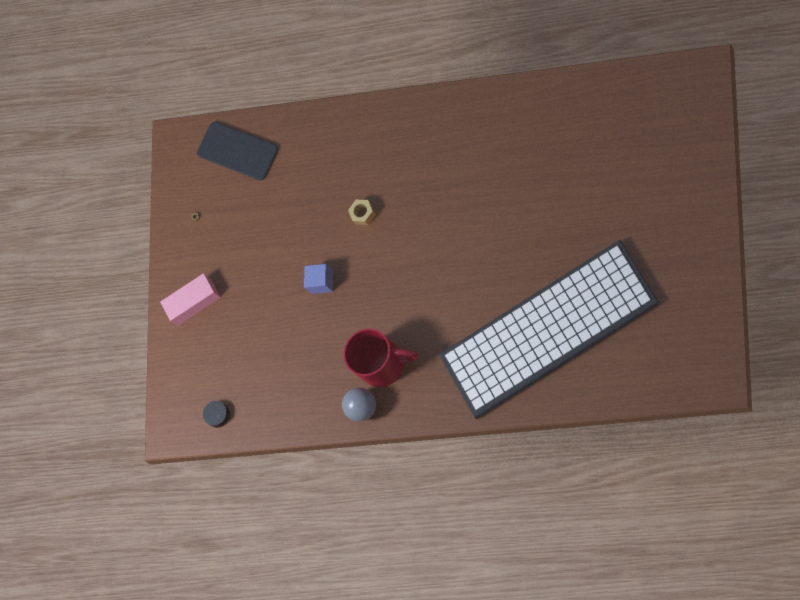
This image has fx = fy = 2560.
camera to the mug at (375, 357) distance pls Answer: about 4.32 m
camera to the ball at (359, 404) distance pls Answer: about 4.25 m
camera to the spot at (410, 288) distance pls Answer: about 4.34 m
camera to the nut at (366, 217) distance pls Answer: about 4.38 m
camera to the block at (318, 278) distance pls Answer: about 4.35 m
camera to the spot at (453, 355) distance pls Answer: about 4.26 m
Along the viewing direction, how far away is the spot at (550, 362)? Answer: about 4.20 m
